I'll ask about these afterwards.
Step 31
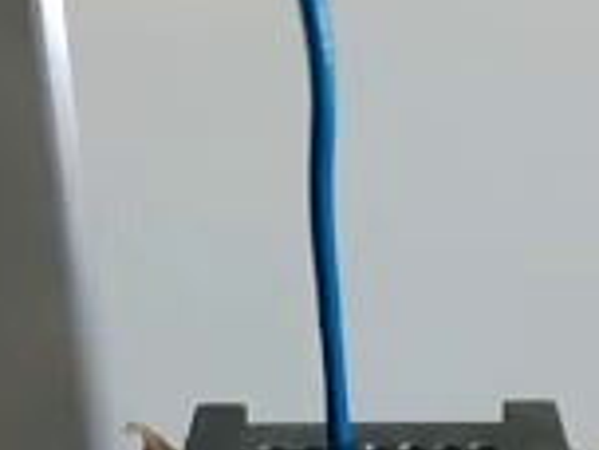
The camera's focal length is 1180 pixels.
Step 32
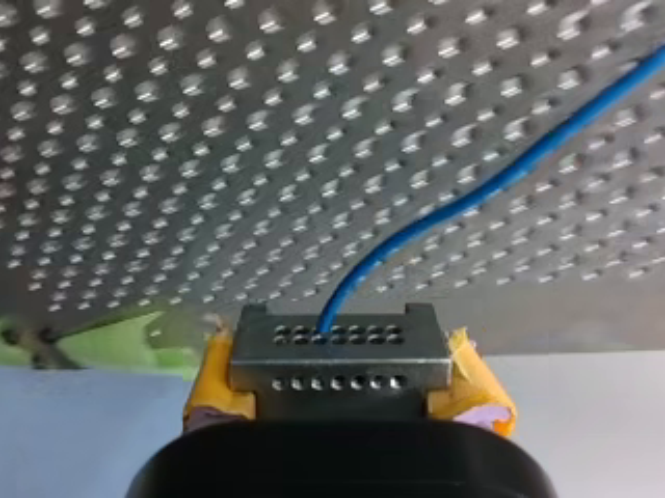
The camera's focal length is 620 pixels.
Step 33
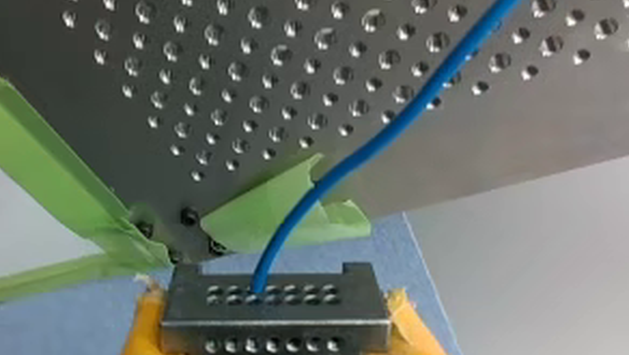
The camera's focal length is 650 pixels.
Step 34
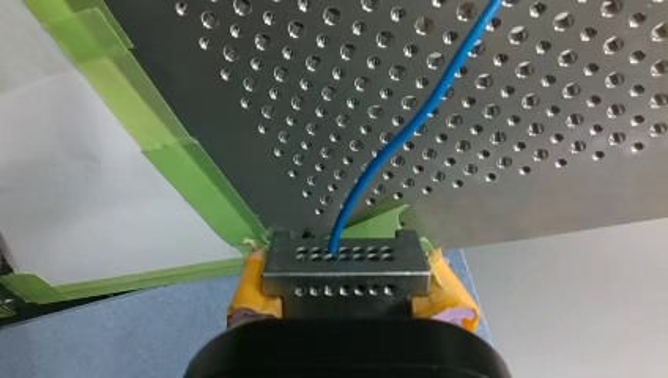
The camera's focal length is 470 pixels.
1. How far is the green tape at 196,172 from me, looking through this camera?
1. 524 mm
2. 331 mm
2
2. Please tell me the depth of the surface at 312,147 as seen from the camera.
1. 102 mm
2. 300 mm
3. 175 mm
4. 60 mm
2
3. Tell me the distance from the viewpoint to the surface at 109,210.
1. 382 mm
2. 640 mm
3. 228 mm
1
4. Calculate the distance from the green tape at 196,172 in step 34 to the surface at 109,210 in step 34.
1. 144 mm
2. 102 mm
2
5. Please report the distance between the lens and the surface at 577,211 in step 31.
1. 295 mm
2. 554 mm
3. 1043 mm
3
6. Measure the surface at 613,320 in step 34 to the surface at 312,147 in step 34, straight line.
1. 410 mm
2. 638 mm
1
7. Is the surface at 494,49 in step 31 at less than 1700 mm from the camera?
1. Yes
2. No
1
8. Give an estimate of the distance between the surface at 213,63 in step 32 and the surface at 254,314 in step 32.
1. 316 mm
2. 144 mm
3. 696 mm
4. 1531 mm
2
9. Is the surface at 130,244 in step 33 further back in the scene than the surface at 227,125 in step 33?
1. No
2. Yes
2
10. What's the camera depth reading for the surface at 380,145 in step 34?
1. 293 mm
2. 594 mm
1
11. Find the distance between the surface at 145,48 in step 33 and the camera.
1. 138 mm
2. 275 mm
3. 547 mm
2
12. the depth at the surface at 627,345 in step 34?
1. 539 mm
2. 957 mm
1
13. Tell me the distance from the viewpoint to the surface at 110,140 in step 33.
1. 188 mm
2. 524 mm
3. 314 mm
3
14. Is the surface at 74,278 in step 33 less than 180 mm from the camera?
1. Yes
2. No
2
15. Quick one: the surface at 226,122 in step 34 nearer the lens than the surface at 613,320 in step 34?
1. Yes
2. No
1
